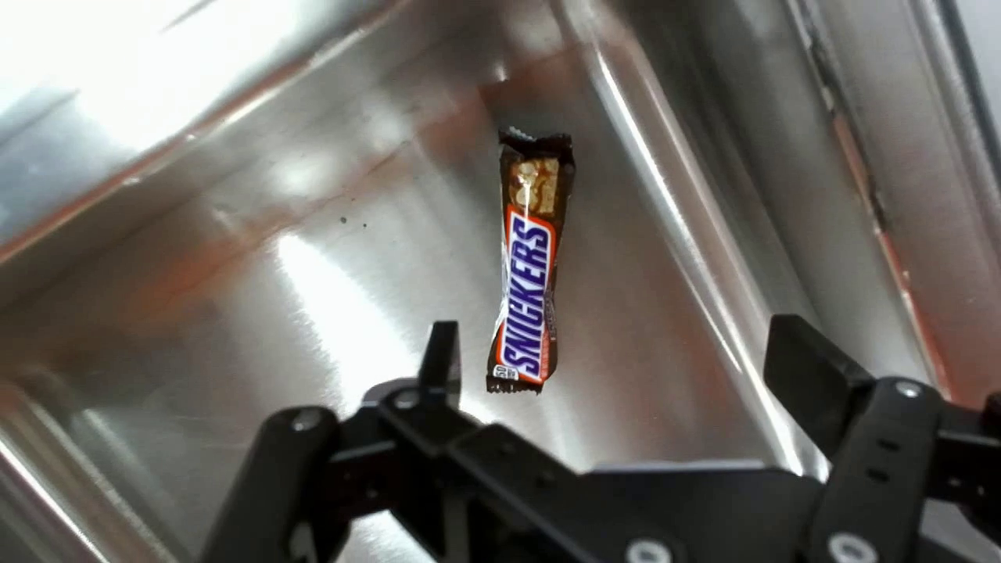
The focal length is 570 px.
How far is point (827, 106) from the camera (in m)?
0.161
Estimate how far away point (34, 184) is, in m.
0.165
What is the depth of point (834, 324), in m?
0.220
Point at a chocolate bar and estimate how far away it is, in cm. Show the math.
Pixel: (529, 274)
Edge pixels: (525, 390), (537, 137)
Size in pixels = √((537 − 525)² + (390 − 137)²) = 253 px
Real size ≈ 11.9 cm
Depth = focal length × real size ÷ size in pixels = 570 × 11.9 ÷ 253 = 26.8 cm
